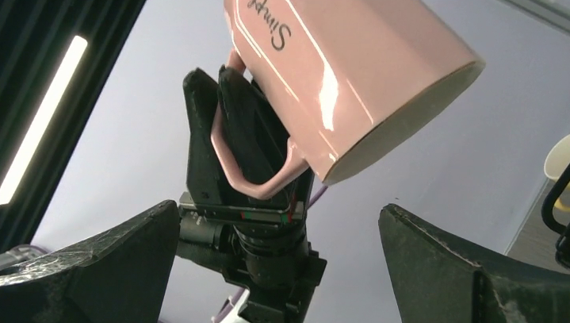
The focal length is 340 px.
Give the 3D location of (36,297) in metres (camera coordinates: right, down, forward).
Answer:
(-0.047, 0.025, 0.063)

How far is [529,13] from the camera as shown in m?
0.735

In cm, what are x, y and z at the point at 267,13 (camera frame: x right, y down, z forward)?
(-0.7, -5.9, 13.7)

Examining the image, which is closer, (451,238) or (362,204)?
(451,238)

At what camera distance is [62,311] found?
0.071 metres

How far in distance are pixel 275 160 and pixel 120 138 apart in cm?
71.9

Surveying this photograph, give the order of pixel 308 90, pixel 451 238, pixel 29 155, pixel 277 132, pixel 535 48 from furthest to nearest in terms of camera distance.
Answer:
1. pixel 29 155
2. pixel 535 48
3. pixel 277 132
4. pixel 308 90
5. pixel 451 238

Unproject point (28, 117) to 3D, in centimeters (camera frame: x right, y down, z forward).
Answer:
(-164.2, -27.9, 218.4)

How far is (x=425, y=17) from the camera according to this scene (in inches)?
4.67

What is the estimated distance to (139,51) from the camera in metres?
0.783

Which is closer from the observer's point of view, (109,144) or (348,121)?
(348,121)

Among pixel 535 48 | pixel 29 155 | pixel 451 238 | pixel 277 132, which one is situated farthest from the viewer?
pixel 29 155

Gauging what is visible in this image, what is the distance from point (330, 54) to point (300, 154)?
43 mm

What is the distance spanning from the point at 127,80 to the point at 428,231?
81.7 cm

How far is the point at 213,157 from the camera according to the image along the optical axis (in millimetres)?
177

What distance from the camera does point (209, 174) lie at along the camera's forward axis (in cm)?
18.6

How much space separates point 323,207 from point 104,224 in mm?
512

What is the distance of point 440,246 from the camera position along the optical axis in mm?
95

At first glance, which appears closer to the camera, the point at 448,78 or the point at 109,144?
the point at 448,78

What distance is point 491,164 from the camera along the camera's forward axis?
748 millimetres

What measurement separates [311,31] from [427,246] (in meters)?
0.082

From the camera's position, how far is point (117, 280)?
0.308 feet

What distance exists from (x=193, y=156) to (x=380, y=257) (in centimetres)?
67.7
